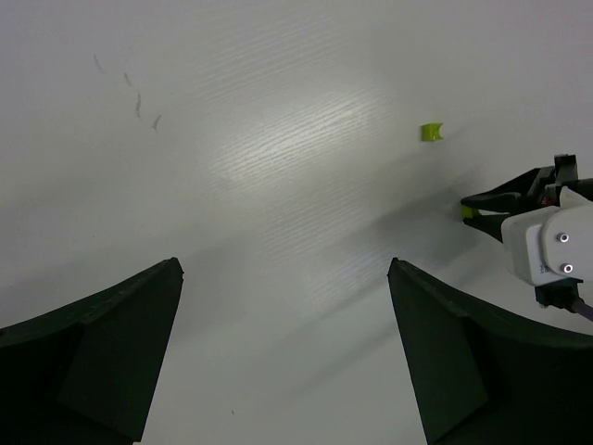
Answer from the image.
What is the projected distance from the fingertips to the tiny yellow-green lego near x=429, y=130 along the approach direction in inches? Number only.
8.5
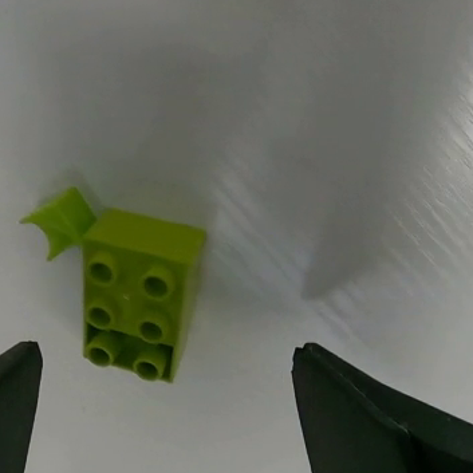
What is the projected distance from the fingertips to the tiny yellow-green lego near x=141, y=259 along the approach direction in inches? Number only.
0.7
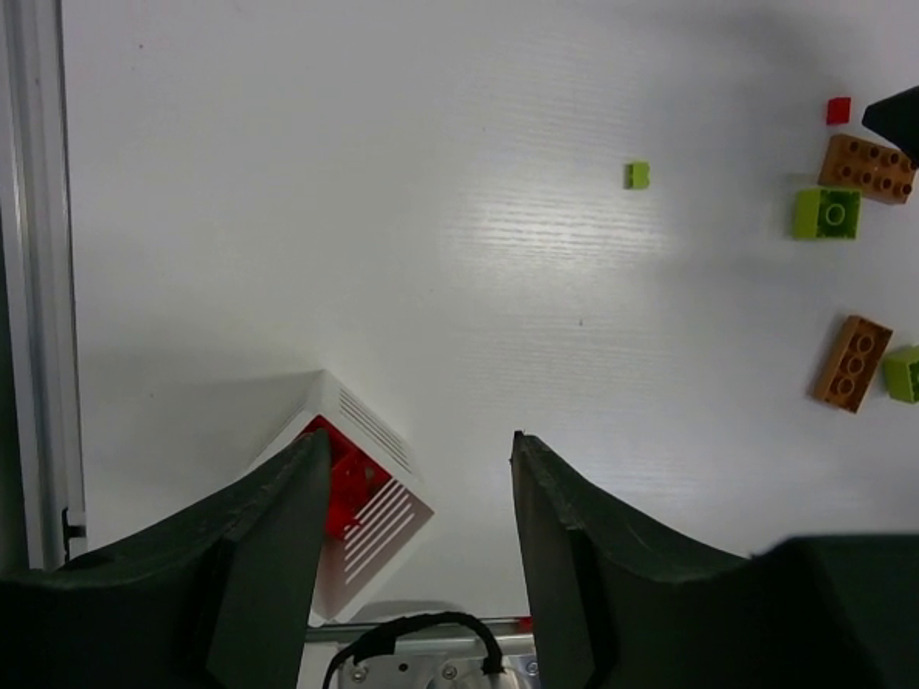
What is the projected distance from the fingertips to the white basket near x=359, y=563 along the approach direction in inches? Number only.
1.7
